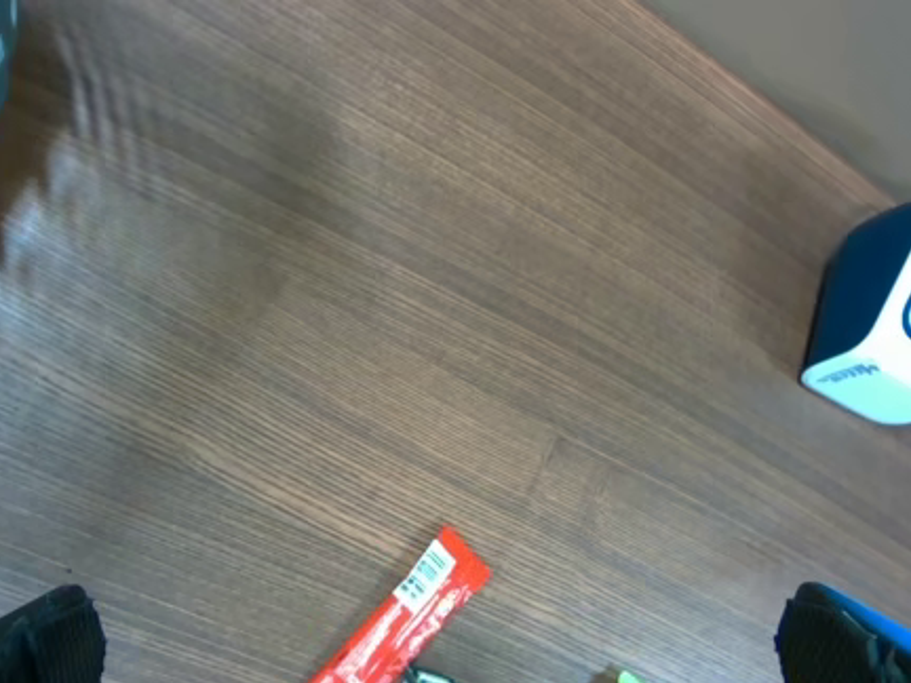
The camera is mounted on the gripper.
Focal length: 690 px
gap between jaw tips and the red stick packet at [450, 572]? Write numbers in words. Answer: Twenty-four centimetres.
